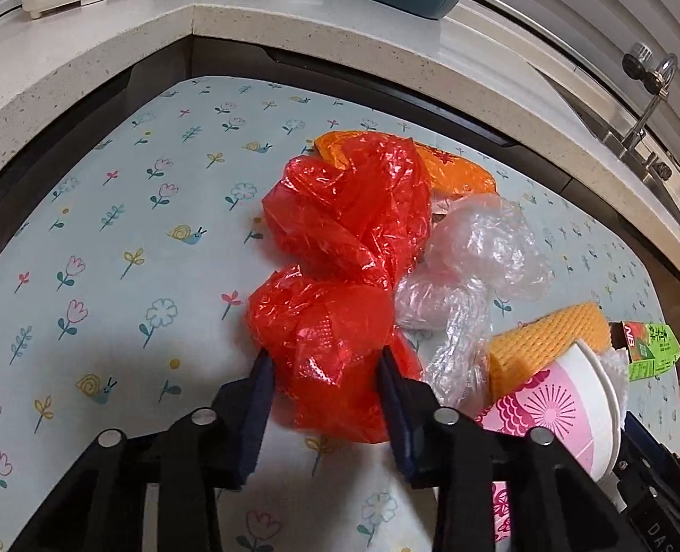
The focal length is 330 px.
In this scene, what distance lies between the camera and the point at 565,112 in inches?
14.69

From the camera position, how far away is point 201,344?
0.141 meters

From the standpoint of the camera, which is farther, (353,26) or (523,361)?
(353,26)

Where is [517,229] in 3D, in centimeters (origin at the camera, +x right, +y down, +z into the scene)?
(9.7, -2.5, 15.9)

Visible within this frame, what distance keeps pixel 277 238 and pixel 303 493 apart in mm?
120

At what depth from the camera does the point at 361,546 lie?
0.106 meters

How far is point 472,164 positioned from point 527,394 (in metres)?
0.186

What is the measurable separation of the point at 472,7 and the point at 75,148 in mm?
896

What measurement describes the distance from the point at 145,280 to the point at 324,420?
115mm

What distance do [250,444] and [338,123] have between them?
27.1 cm

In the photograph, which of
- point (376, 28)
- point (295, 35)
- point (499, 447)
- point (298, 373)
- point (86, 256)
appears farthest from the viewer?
point (376, 28)

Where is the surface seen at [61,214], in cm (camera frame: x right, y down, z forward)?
(-18.3, -4.0, 15.4)

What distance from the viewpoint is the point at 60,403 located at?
0.102 m

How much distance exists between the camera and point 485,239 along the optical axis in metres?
0.148

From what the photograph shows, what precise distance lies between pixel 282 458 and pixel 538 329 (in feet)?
0.534

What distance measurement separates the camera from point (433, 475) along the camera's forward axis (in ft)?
0.220

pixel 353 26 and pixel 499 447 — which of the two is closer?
pixel 499 447

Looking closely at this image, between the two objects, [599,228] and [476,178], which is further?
[599,228]

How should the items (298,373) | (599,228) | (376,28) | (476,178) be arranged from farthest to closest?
(599,228), (376,28), (476,178), (298,373)

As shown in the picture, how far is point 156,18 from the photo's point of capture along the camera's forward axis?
199mm

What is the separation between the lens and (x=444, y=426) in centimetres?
7.4

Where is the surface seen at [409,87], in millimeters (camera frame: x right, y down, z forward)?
(75, -196, 297)

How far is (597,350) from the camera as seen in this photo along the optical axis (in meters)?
0.179
